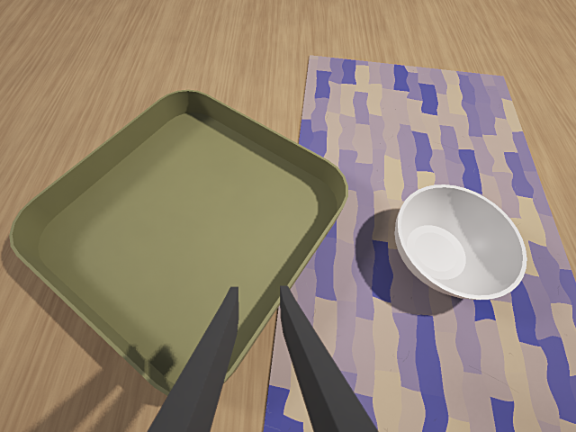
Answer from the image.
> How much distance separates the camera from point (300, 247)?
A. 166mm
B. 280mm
B.
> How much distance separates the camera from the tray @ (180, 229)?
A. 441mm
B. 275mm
B.
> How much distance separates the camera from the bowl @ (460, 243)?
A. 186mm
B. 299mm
B.
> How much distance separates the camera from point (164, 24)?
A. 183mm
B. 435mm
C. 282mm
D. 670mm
B.
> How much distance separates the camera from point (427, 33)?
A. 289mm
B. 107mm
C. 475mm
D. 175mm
C.
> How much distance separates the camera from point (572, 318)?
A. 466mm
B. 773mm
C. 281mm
C.
